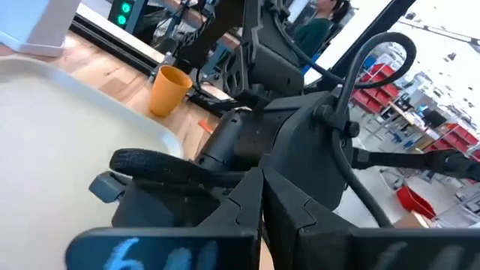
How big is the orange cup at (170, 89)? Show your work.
Real size ≈ 12.0 cm
Endpoints: (159, 115), (179, 69)
Apparent size = √((179 − 159)² + (115 − 69)²) = 50 px
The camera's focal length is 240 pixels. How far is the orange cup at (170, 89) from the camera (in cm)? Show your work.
Depth = focal length × real size ÷ apparent size = 240 × 12.0 ÷ 50 = 57.6 cm
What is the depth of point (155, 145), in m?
0.503
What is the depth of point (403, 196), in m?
3.828
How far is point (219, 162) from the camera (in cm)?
20.5
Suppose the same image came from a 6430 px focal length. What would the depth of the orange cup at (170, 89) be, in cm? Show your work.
Depth = focal length × real size ÷ apparent size = 6430 × 12.0 ÷ 50 = 1543.2 cm
